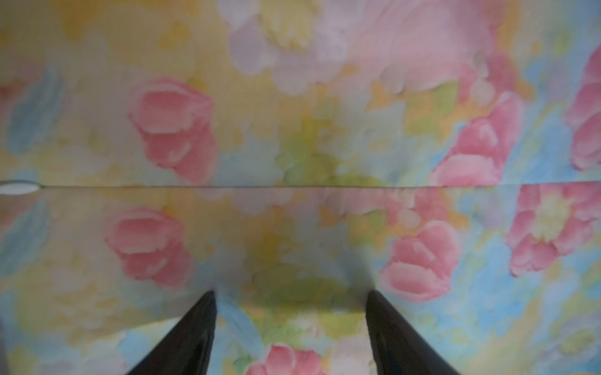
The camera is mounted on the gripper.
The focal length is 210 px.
How far would I have to move to get from the spot at pixel 282,272 to the spot at pixel 265,162 in a straight line?
1: 15 mm
2: 45 mm
3: 26 mm
4: 78 mm
2
In this photo, does the spot at pixel 515,348 lie less than 300 mm from the point the shot was taken from?
1: Yes
2: No
1
Compute the depth of the spot at pixel 276,198 in camera coordinates.
1: 84 mm
2: 58 mm
1
